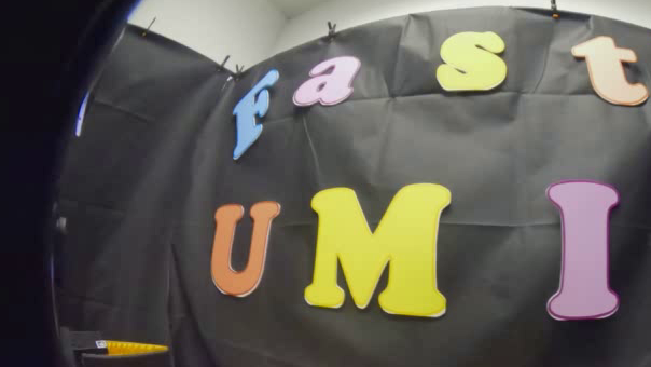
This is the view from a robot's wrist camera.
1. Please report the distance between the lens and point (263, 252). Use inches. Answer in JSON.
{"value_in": 42.3}
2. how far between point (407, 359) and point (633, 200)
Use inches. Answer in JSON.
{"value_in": 26.7}
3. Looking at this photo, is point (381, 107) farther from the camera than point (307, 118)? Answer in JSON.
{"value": false}
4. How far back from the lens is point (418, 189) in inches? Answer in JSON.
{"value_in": 32.7}
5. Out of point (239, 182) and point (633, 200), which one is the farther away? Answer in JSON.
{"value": "point (239, 182)"}
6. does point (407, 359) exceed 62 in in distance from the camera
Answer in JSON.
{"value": false}
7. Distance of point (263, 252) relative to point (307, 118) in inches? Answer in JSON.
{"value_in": 19.4}
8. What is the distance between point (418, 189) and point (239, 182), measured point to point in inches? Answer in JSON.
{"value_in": 26.8}
